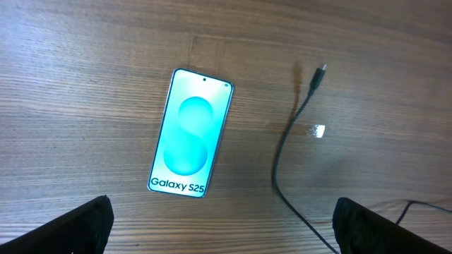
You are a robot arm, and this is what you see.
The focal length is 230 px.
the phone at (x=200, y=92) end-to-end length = 144 mm
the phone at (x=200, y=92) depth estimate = 259 mm
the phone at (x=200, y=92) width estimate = 69 mm
